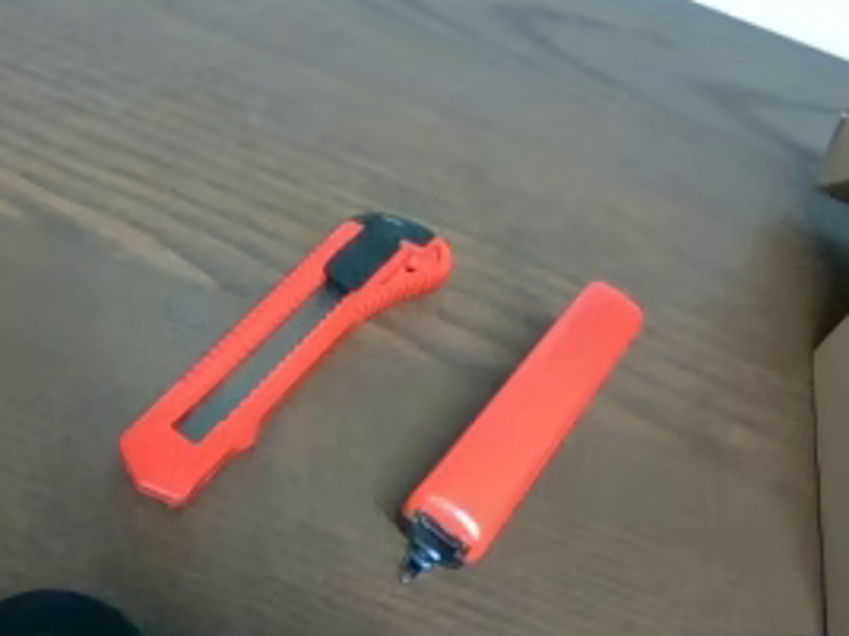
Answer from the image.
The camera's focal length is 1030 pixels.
Prompt: Give your best guess for how wide the red marker at (473, 488) is. Report lengths in centimetres. Leave out the unit.
Response: 2.2

Prompt: What's the distance from my viewpoint to the red cutter at (381, 264) in centimetres? Leave out the unit.
Response: 32.5

Prompt: Say the depth of the red marker at (473, 488). Report lengths in centimetres. Leave out the unit.
Response: 25.6

Prompt: distance the red cutter at (381, 264) and the red marker at (473, 488)
Report lengths in centimetres. Leave out the unit.
Response: 9.4

